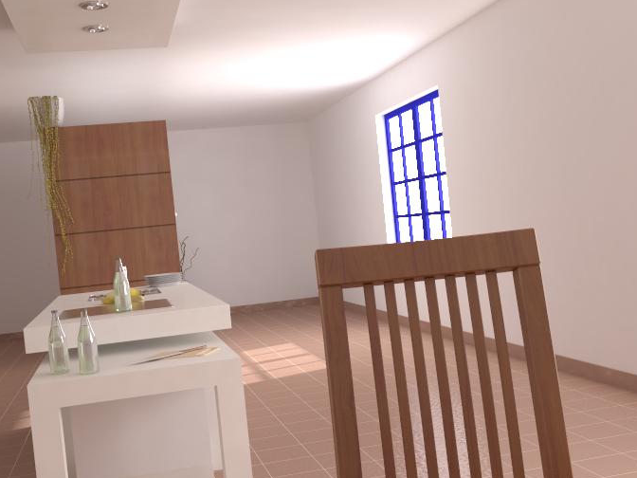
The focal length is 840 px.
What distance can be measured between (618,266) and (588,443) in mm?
1293

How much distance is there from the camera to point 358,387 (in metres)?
5.53

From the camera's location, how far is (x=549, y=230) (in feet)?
17.8

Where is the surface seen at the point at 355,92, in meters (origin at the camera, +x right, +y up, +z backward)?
(0.41, 1.60, -9.20)

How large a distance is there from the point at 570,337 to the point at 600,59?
5.67 ft

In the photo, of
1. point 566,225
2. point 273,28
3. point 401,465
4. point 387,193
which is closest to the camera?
point 401,465

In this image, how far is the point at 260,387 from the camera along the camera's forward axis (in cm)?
586

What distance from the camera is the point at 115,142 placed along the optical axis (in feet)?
20.8

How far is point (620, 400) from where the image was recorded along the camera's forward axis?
14.7 feet

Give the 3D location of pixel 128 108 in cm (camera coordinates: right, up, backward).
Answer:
(-200, 137, -886)

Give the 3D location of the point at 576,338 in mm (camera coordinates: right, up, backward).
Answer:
(1600, -614, -5213)

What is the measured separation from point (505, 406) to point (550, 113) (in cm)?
432

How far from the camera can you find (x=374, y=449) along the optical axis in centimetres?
402

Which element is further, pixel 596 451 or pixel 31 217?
pixel 31 217

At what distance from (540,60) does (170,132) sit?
670 cm

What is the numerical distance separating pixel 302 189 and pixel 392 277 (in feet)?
33.8

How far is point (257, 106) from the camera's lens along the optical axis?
964 cm

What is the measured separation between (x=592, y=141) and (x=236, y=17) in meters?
2.40

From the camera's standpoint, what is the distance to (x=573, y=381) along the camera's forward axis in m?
5.07

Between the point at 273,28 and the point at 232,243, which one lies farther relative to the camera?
the point at 232,243

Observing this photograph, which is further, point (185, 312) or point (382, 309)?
point (382, 309)

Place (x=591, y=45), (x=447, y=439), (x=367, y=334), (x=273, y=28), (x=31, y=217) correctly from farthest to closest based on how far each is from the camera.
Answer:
(x=31, y=217) > (x=367, y=334) > (x=273, y=28) > (x=591, y=45) > (x=447, y=439)

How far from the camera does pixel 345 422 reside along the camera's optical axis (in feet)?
3.92
